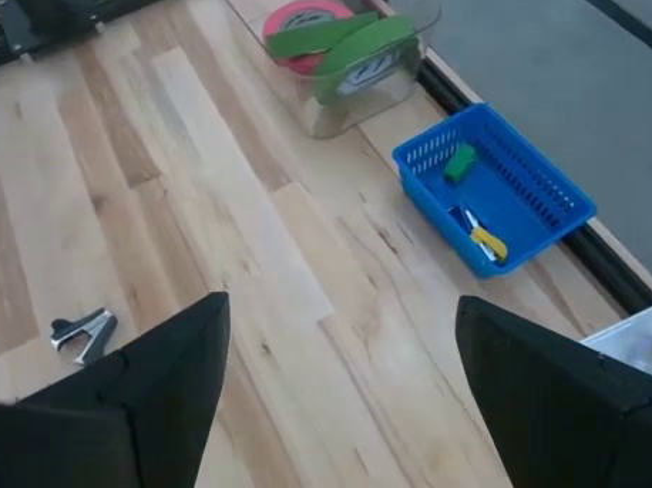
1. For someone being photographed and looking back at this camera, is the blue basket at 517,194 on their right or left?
Left
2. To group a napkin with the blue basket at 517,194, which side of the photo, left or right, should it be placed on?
Right
